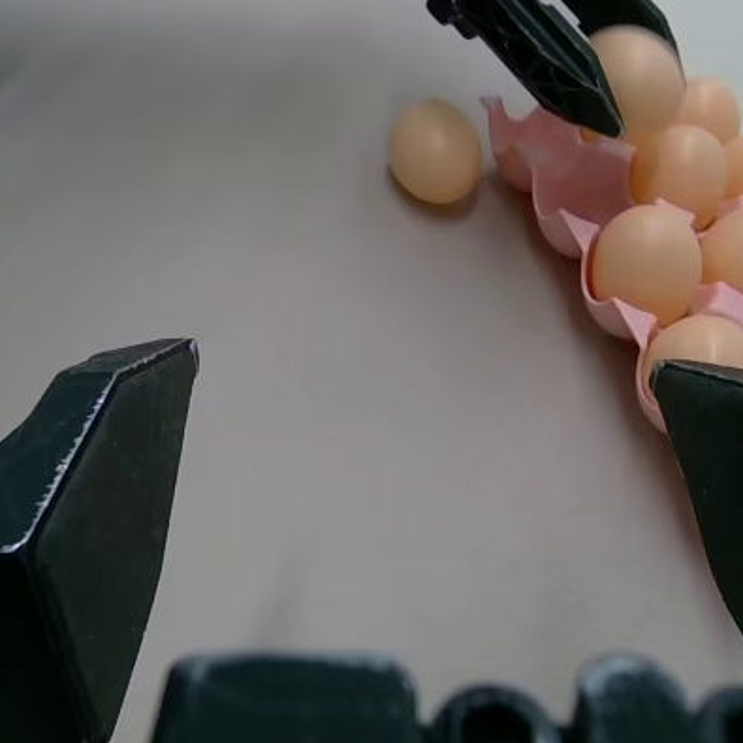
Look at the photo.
Could you estimate how far the egg at <435, 157> is from the camera? I need it in mm.
Answer: 301 mm
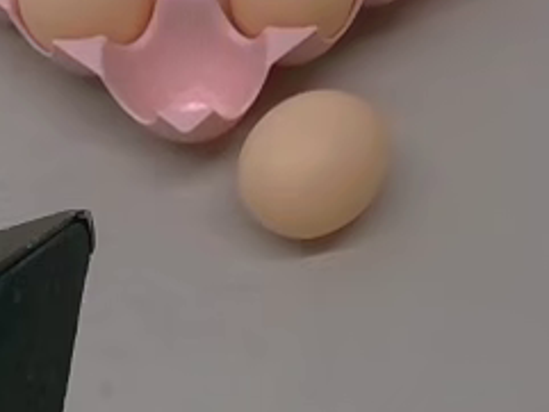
Could you estimate how far the egg at <317, 153> is from the camera? I need it in mm.
Answer: 235 mm
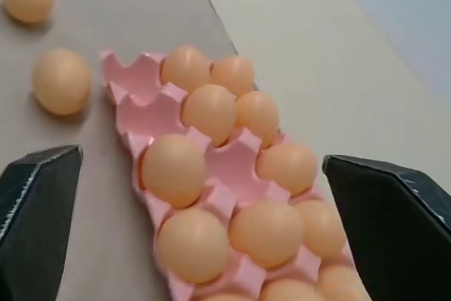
Could you estimate how far the egg at <61, 76> is from the camera? I need it in mm.
Answer: 250 mm
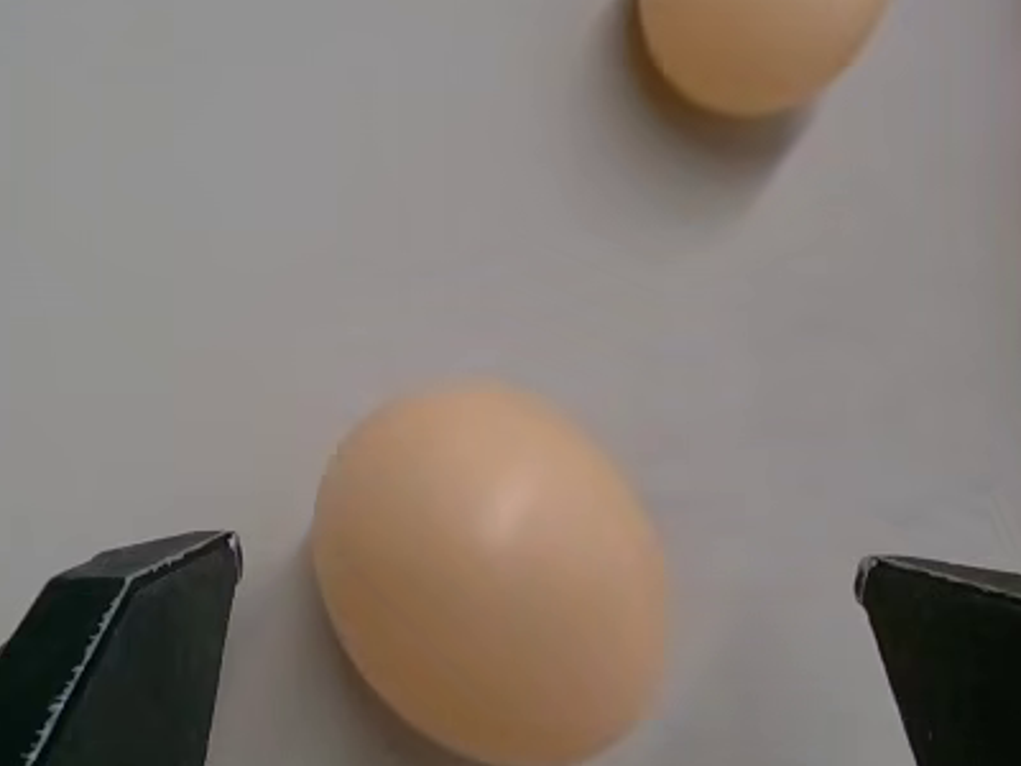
Could you estimate how far the egg at <486, 547> is from the camera? I need it in mm.
Answer: 99 mm
